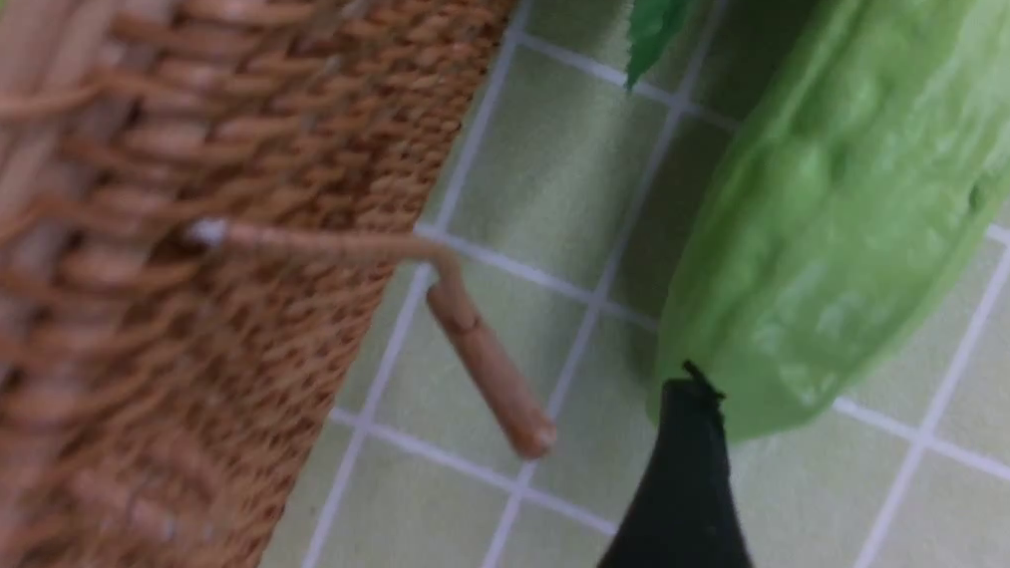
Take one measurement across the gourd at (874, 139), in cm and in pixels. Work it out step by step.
True size ≈ 4.5 cm
Edges: (777, 77), (994, 215)
Size in pixels = √((994 − 777)² + (215 − 77)²) = 257 px
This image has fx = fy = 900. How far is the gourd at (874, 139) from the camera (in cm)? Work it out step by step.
Distance from the camera = focal length × true size / size in pixels = 900 × 4.5 / 257 = 15.8 cm
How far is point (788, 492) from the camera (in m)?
0.086
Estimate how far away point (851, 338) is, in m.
0.158
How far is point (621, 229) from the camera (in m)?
0.198
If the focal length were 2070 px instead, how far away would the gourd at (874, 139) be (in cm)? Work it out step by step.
Distance from the camera = focal length × true size / size in pixels = 2070 × 4.5 / 257 = 36.2 cm
